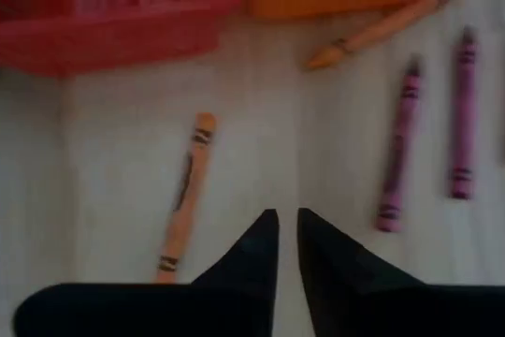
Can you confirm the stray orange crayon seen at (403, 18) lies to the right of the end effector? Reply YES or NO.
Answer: YES
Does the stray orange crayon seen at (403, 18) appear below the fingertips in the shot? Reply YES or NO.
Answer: NO.
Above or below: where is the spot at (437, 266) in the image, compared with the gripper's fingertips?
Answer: In the image, the spot at (437, 266) is below the gripper's fingertips.
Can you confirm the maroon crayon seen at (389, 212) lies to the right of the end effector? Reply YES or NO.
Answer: YES
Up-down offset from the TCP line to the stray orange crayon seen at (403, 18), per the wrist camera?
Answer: Jog 7.5 cm up.
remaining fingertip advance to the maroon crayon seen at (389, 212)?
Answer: Around 3.8 cm forward.
